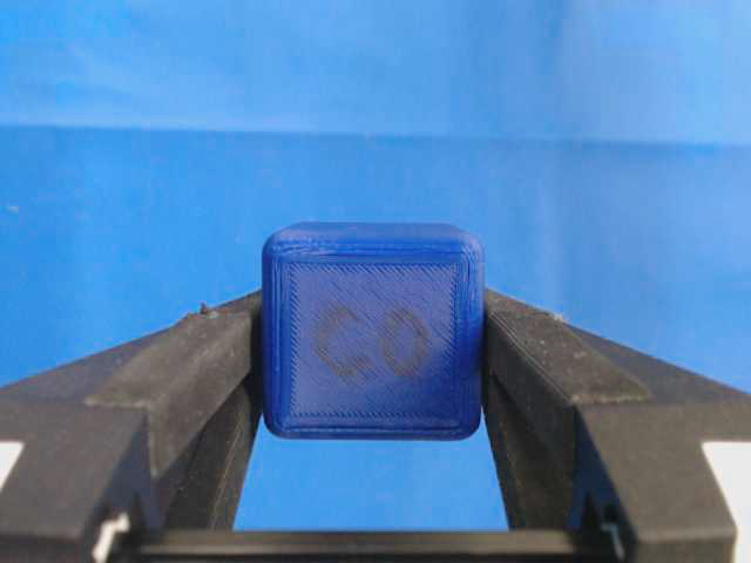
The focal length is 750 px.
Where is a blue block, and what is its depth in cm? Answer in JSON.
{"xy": [372, 332], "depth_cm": 13.8}
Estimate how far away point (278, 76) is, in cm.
35.4
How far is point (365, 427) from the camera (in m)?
0.139
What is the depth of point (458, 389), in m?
0.138
